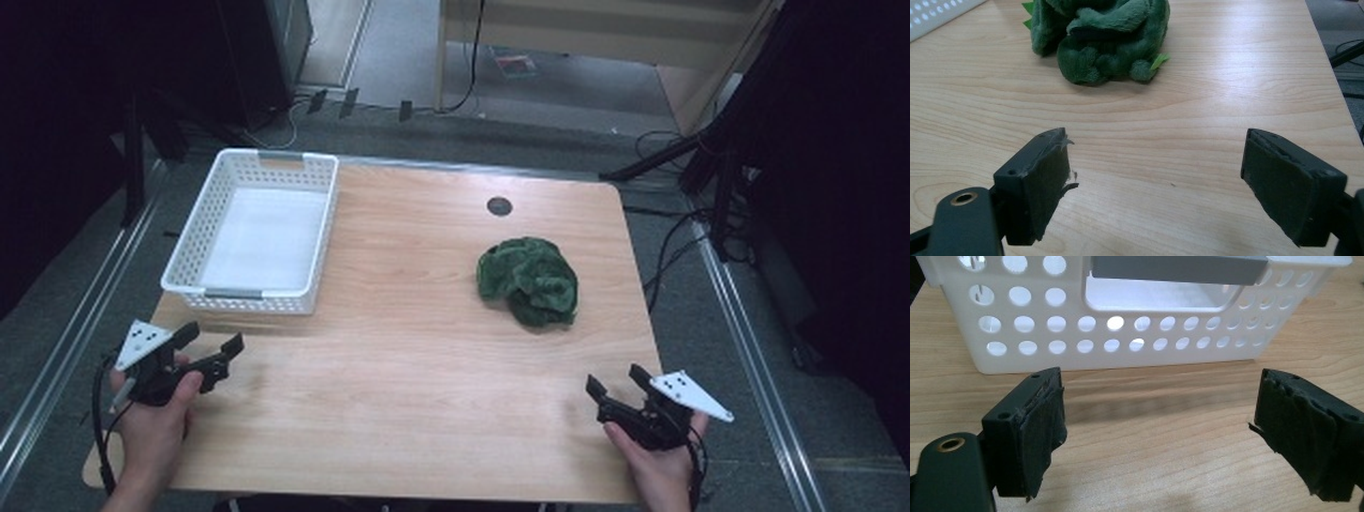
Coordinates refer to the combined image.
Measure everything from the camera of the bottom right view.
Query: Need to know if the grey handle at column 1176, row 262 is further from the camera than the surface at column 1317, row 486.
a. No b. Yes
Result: b
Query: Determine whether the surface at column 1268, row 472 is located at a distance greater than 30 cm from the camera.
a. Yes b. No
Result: b
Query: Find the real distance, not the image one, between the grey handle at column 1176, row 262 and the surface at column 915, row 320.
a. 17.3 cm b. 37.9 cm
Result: a
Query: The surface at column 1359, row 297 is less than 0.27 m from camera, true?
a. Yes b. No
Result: b
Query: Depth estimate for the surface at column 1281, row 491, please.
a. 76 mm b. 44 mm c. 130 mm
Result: c
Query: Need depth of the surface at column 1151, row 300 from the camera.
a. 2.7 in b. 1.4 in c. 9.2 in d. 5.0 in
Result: c
